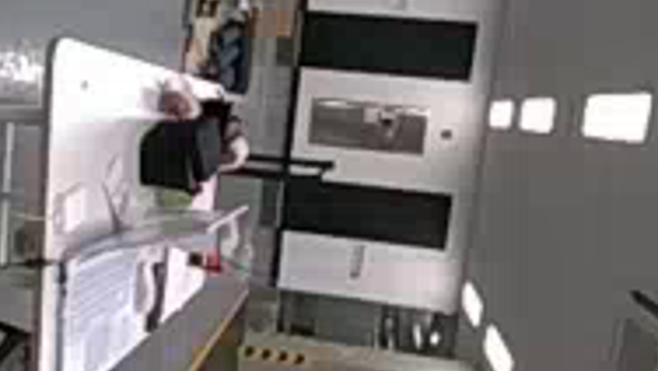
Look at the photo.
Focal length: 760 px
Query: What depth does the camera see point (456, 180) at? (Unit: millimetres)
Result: Its depth is about 9306 millimetres.
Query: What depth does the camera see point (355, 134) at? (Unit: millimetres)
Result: Its depth is about 9275 millimetres.
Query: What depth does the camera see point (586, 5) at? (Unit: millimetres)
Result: Its depth is about 6082 millimetres.
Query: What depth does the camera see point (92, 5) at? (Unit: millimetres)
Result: Its depth is about 3018 millimetres.
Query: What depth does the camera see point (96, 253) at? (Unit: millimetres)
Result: Its depth is about 1200 millimetres.
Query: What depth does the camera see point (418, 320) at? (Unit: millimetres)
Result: Its depth is about 9503 millimetres.
